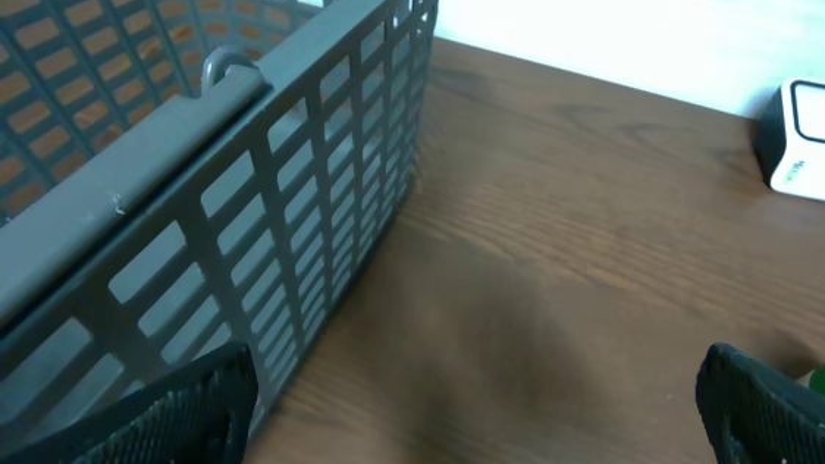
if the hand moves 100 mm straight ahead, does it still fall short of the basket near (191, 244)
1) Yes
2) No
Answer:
2
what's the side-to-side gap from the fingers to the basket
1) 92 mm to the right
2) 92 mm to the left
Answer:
2
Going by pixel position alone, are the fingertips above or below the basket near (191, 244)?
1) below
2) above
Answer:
1
